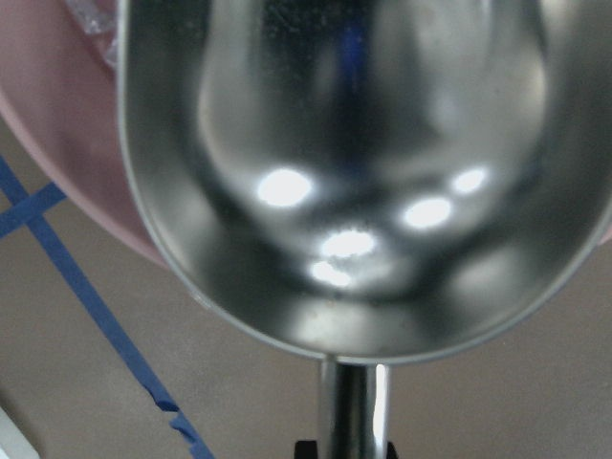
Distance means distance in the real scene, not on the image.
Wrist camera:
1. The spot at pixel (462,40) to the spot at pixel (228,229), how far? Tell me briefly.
Roughly 0.073 metres in a straight line.
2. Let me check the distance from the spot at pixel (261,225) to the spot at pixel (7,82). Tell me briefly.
About 0.075 metres, straight-line.
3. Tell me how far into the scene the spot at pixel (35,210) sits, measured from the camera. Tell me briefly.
0.212 metres.
